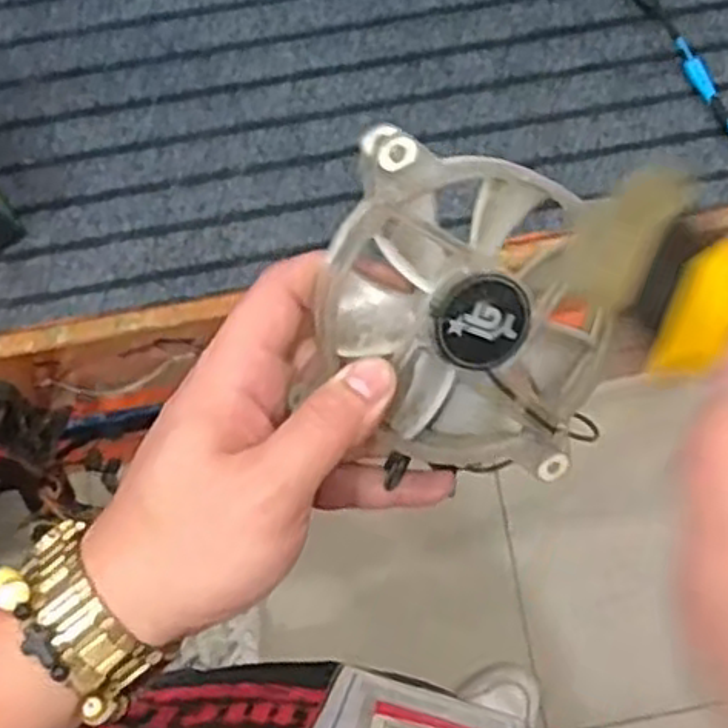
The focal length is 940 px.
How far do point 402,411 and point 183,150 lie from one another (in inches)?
17.44

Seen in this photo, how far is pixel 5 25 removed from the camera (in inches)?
30.60

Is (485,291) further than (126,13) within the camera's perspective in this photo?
No

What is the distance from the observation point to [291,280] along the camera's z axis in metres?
0.359

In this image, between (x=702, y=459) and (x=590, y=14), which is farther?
(x=590, y=14)

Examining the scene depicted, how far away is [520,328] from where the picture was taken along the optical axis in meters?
0.363

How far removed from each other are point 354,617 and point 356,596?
3.1 centimetres

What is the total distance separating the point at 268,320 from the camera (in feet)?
1.157

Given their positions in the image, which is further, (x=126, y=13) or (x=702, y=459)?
(x=126, y=13)

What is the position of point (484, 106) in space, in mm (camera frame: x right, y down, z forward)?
(96, -204, 732)

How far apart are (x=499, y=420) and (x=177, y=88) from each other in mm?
484

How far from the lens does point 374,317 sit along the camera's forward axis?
362 mm

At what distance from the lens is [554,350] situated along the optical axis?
0.391 metres

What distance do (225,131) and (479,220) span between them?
0.447m

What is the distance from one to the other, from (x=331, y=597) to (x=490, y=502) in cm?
27.2

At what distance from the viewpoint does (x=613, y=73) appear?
73.1 centimetres

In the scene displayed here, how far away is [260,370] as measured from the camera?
1.148 ft

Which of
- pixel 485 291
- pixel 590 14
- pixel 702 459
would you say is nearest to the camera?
pixel 702 459

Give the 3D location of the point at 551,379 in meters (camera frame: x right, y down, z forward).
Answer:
(0.080, 0.006, 0.393)

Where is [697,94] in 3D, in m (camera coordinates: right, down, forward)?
(0.266, -0.214, 0.718)

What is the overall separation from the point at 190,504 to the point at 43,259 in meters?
0.473

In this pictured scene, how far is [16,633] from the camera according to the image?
1.075 feet

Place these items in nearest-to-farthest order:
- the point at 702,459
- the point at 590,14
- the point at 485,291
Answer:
the point at 702,459 → the point at 485,291 → the point at 590,14
